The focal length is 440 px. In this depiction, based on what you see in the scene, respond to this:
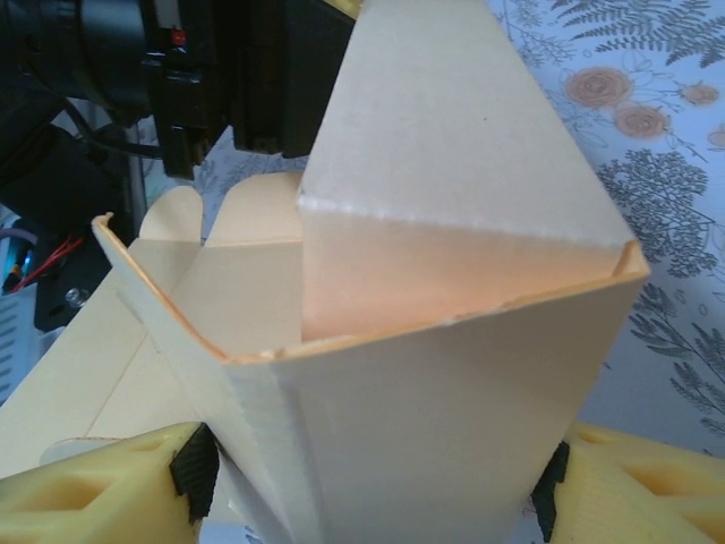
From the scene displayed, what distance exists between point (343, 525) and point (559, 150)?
6.7 centimetres

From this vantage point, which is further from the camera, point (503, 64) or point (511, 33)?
point (511, 33)

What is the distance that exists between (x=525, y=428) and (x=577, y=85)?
0.300 metres

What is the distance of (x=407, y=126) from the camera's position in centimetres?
6.5

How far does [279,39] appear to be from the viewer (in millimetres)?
146

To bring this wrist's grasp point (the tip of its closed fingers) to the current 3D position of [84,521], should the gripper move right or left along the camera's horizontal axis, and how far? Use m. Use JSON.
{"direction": "left", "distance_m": 0.037}

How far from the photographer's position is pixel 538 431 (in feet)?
0.213

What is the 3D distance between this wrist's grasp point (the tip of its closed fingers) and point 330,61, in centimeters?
11.9

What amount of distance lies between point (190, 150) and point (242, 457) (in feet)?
0.378

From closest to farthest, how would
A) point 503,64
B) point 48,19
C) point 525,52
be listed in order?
point 503,64 < point 48,19 < point 525,52

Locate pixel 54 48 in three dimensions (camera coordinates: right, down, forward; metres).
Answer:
(-0.111, -0.080, 0.156)

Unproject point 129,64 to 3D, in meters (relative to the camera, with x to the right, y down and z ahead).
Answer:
(-0.084, -0.074, 0.156)

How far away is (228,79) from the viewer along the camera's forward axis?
15.0 centimetres

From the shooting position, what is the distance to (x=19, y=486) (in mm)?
64

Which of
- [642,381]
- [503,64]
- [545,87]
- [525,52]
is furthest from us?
[525,52]

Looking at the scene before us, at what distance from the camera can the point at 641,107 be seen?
273 millimetres

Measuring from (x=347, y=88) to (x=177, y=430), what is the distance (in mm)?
69

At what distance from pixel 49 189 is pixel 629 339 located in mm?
365

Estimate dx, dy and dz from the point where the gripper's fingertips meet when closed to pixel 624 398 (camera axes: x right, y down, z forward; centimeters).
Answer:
(11.2, 2.0, 9.9)

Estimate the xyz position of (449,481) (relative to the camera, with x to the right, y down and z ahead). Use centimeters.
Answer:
(1.3, 3.2, 6.8)

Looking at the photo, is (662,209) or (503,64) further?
(662,209)

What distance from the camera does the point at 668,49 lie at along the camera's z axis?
0.293m

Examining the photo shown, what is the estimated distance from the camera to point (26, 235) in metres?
0.353

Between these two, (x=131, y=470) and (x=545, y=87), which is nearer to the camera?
(x=131, y=470)

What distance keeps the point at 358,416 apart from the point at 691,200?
0.256 metres

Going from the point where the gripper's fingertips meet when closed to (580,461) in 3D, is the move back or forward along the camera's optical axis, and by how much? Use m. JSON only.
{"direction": "back", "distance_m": 0.022}

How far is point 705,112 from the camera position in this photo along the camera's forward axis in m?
0.259
